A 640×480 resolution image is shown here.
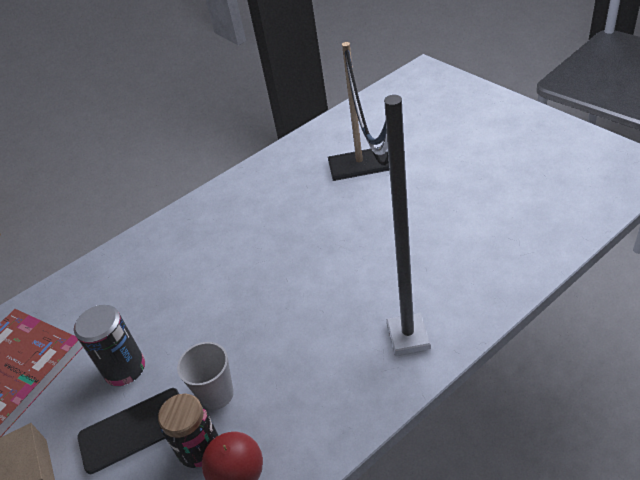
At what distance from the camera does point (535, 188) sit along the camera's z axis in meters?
1.159

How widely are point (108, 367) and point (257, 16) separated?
4.368 feet

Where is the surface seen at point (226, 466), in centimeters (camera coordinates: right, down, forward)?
(-11.4, 27.7, 78.6)

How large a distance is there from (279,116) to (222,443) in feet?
5.060

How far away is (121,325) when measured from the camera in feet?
3.013

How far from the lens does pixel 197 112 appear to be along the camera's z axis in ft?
9.559

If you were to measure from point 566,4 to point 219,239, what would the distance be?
8.808 ft

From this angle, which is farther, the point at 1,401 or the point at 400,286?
the point at 1,401

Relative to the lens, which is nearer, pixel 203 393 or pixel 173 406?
pixel 173 406

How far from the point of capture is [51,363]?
3.277ft

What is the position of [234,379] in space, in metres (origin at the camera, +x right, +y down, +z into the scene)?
(-0.127, 0.208, 0.956)

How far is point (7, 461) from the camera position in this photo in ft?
2.793

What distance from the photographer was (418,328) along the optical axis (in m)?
0.958

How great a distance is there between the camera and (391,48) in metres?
3.085

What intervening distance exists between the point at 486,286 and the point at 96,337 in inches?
23.23

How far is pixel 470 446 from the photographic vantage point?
5.327 ft

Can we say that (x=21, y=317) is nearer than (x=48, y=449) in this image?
No
